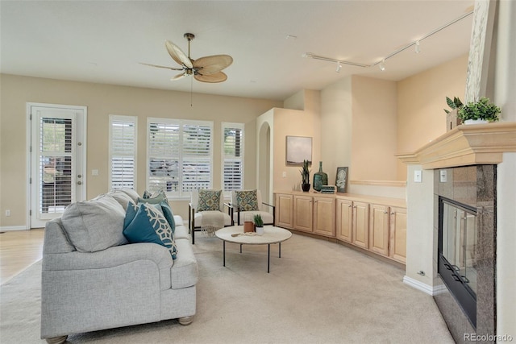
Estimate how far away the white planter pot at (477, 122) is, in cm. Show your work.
Endpoints: (463, 123), (488, 121)
Actual size ≈ 13.7 cm
Size in pixels = √((488 − 463)² + (123 − 121)²) = 25 px
Focal length ≈ 270 px
Depth = focal length × actual size ÷ size in pixels = 270 × 13.7 ÷ 25 = 148.0 cm
